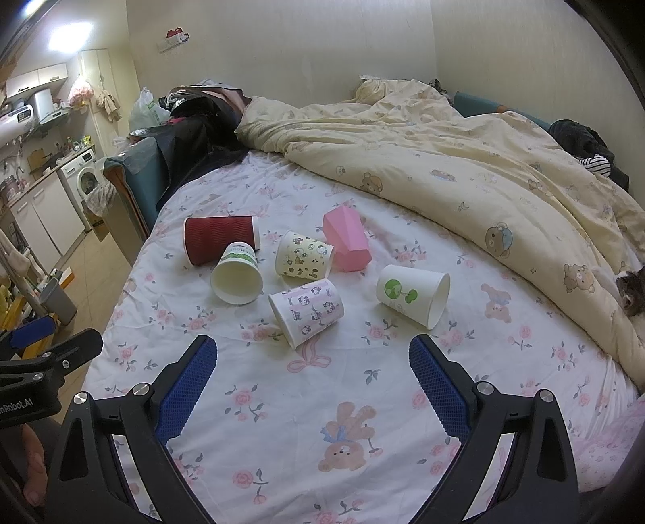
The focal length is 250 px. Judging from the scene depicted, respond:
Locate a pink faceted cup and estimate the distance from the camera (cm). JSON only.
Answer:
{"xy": [347, 240], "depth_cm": 35.8}

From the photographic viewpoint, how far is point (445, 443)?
0.559 ft

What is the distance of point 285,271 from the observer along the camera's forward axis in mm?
347

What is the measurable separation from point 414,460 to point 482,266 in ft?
0.972

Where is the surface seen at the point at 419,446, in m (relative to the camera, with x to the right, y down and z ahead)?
(0.103, 0.171, 0.176)

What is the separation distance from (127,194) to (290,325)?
0.531m

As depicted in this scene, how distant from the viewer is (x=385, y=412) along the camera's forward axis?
214 mm

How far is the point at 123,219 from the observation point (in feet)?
2.318

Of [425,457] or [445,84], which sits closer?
[425,457]

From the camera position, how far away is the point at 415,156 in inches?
19.36

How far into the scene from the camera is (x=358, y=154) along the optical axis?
20.78 inches

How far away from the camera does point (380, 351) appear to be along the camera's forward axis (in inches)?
10.66

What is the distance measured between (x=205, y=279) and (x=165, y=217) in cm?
26.6

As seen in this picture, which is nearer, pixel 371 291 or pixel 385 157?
pixel 371 291

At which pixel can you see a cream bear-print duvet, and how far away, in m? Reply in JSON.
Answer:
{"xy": [444, 161], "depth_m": 0.469}

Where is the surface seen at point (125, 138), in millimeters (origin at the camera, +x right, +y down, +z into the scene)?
(-773, -538, 701)

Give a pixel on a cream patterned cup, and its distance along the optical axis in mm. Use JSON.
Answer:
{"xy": [302, 256], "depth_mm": 333}

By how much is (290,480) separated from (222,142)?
47.46 inches

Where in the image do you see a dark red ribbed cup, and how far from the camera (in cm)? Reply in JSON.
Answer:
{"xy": [220, 240], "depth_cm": 38.3}

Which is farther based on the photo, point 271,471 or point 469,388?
point 271,471

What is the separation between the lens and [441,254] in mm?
354
